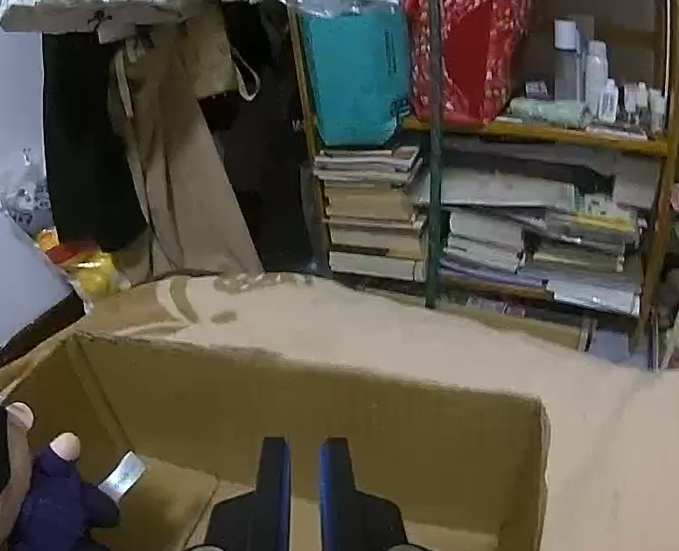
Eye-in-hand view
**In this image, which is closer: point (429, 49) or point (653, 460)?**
point (653, 460)

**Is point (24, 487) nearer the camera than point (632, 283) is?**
Yes

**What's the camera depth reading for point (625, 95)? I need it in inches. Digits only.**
33.5

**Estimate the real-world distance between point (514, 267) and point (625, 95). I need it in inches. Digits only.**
15.7

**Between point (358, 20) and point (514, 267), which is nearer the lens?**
point (358, 20)

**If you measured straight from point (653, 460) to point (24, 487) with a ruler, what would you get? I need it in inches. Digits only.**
13.9

